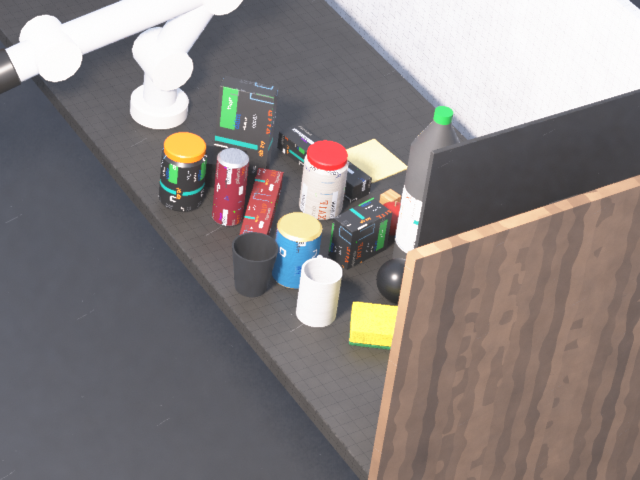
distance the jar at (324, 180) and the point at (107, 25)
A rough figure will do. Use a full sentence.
Going straight from the jar at (324, 180) to the point at (107, 25) covers 0.5 meters.
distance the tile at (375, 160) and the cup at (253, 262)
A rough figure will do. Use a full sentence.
Going straight from the tile at (375, 160) to the cup at (253, 262) covers 0.5 meters.
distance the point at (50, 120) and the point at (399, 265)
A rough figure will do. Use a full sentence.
Going straight from the point at (50, 120) to the point at (399, 265) covers 1.8 meters.
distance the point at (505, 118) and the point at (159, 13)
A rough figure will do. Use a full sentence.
Going straight from the point at (505, 118) to the point at (159, 13) covers 0.7 meters.
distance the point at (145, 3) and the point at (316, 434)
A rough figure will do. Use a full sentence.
Going straight from the point at (145, 3) to the point at (316, 434) covers 1.1 meters.
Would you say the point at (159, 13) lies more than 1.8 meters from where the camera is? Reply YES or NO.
YES
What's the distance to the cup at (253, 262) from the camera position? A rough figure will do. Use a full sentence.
The cup at (253, 262) appears at a camera distance of 3.4 meters.
